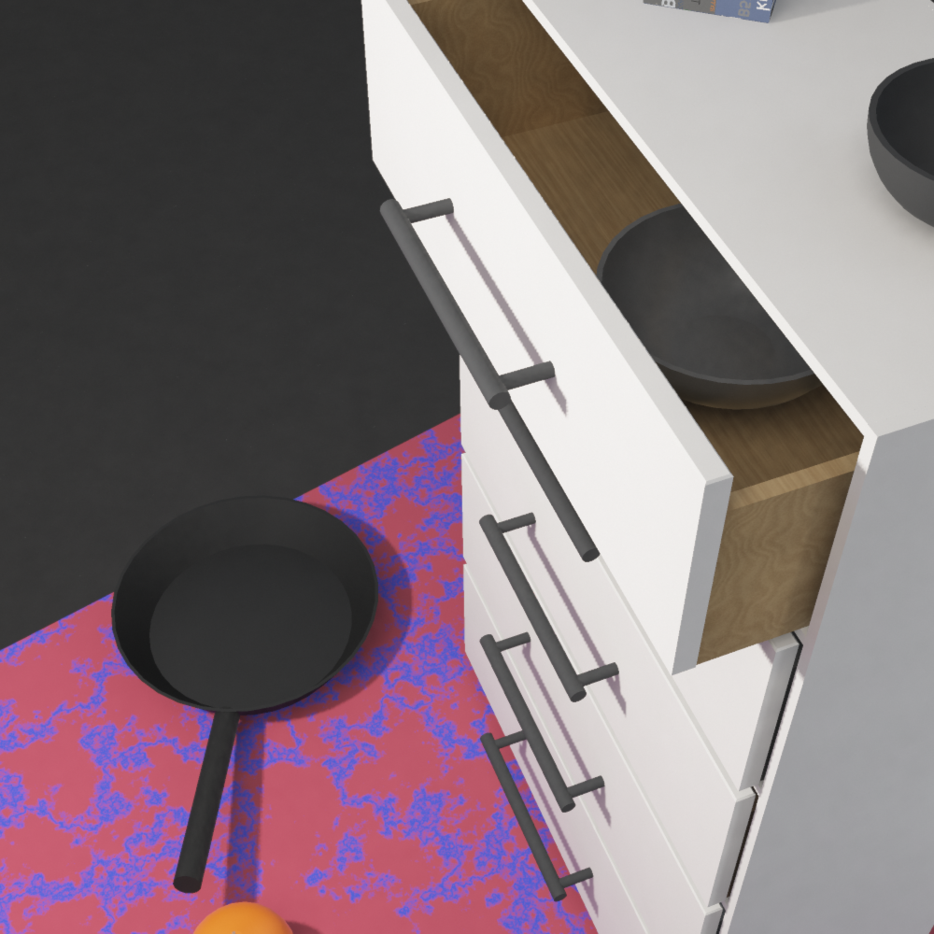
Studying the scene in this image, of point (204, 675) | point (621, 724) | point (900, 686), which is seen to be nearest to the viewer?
point (900, 686)

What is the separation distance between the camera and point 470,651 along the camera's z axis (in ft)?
4.219

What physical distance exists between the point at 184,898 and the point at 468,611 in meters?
0.330

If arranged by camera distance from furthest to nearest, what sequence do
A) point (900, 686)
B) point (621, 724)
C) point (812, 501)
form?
point (621, 724) → point (900, 686) → point (812, 501)

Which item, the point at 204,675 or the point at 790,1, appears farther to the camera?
the point at 204,675

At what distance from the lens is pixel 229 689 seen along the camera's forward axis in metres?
1.287

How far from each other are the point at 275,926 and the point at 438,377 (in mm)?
1465

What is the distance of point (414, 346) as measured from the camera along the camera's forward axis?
2504 mm

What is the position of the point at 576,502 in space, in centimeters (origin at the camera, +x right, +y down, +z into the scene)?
(5.2, 1.7, 68.8)

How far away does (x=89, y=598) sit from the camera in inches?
84.85

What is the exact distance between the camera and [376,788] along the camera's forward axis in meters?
1.226

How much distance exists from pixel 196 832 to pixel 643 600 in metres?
0.612

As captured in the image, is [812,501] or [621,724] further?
[621,724]

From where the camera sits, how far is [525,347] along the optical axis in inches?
27.35

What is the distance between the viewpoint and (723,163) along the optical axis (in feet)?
2.123

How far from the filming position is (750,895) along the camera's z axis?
2.742 ft

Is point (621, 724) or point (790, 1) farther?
point (621, 724)

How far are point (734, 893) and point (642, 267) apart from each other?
363 millimetres

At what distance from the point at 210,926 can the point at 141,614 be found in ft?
1.137

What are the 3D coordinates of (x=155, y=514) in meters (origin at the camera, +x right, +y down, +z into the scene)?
(-0.487, 0.074, 2.261)

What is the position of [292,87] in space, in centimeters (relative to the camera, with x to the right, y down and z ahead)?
(-36.4, -79.3, 302.1)

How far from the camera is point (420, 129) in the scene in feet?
2.488

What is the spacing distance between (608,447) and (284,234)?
7.097 feet
